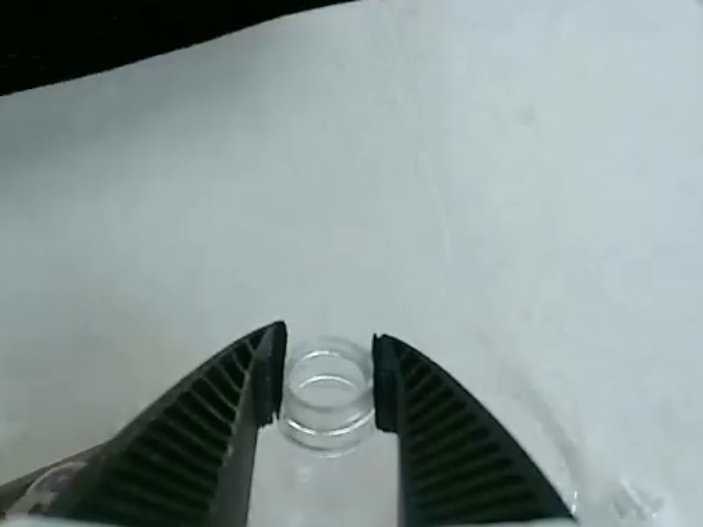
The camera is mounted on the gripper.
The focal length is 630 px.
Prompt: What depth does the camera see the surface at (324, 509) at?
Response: About 31.6 centimetres.

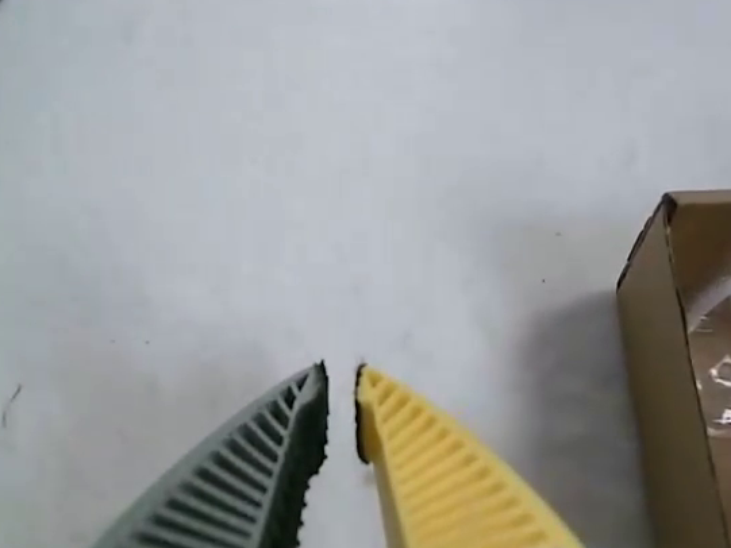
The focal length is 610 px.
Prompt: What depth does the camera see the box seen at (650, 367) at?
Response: About 17.1 centimetres.

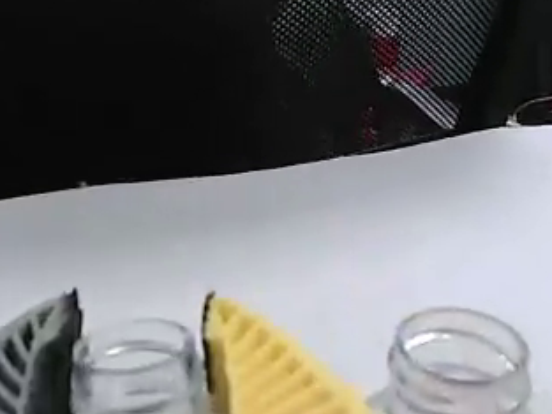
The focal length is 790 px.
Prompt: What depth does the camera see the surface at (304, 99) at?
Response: About 56.9 centimetres.

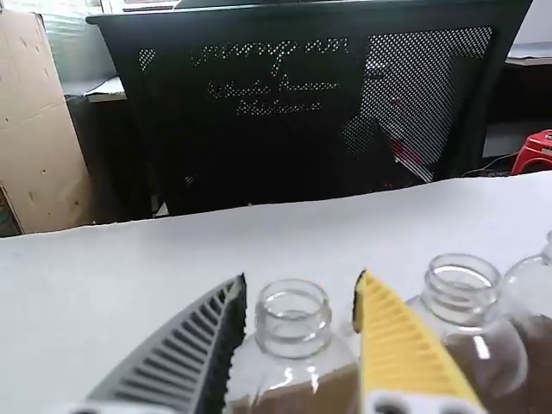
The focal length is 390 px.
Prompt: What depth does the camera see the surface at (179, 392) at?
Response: About 8.1 centimetres.

